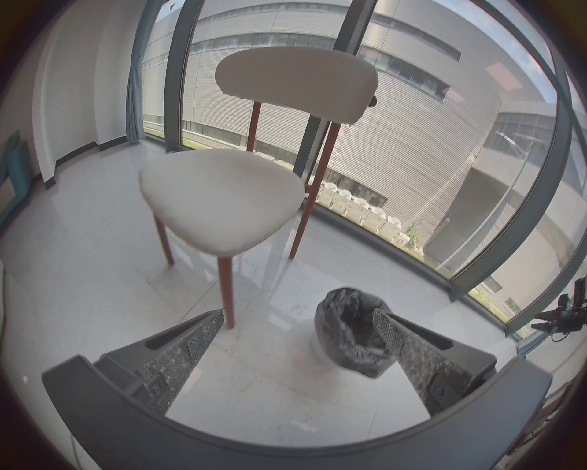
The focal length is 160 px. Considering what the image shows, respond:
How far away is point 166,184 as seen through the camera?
24.3 cm

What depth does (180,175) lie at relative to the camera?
10.82 inches

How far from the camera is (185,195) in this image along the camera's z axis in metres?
0.240
